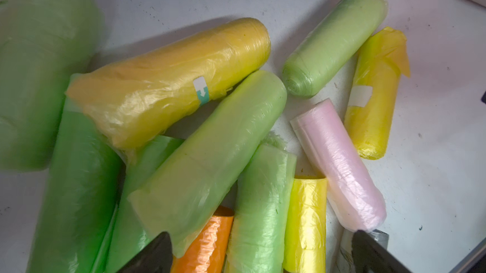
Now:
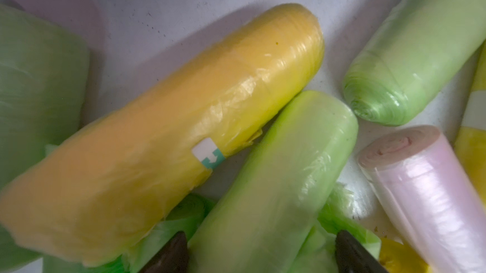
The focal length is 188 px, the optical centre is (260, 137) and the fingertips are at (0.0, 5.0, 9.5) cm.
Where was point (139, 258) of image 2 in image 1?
[139, 162]
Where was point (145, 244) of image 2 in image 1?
[146, 151]
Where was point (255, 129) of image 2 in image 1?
[228, 84]
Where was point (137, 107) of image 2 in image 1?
[160, 52]
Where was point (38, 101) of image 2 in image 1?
[69, 45]
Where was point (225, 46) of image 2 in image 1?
[215, 30]
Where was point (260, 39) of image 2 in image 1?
[235, 31]
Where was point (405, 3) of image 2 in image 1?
[315, 30]
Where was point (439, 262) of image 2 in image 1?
[330, 172]
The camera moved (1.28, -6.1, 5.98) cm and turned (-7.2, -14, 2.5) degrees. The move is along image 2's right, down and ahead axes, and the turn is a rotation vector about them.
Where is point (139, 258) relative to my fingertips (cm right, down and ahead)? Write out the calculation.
Same point in image 1: (139, 162)
Lens distortion: small
Corrected for the turn = (139, 162) rotated by (7.2, 14, -2.5) degrees = (197, 140)
Disparity in y = 140 - 258 = -118 px
Pixels from centre = 140 - 137 = 3 px
Depth = (focal length × move down - pixels from centre × move ahead) / disparity = (188 × (-6.1) - 3 × 5.98) / (-118) = (-1146.8 - 17.94) / (-118) = -1164.74 / (-118) = 9.9 cm
Right of the camera ≈ -6.4 cm
Down from the camera ≈ 6.0 cm
Offset = (right, down, depth) - fingertips = (-6.4, 6.0, 9.9) - (0.0, 5.0, 9.5) = (-6.4, 1.0, 0.4) cm
If I closed now, would that point be between the fingertips? no
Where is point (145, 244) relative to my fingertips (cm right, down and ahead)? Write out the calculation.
Same point in image 1: (146, 151)
Lens distortion: small
Corrected for the turn = (146, 151) rotated by (7.2, 14, -2.5) degrees = (202, 131)
Disparity in y = 131 - 244 = -113 px
Pixels from centre = 131 - 137 = -6 px
Depth = (focal length × move down - pixels from centre × move ahead) / disparity = (188 × (-6.1) - (-6) × 5.98) / (-113) = (-1146.8 - (-35.88)) / (-113) = -1110.92 / (-113) = 9.8 cm
Right of the camera ≈ -6.0 cm
Down from the camera ≈ 5.2 cm
Offset = (right, down, depth) - fingertips = (-6.0, 5.2, 9.8) - (0.0, 5.0, 9.5) = (-6.0, 0.2, 0.3) cm
If I closed now, would that point be between the fingertips? no
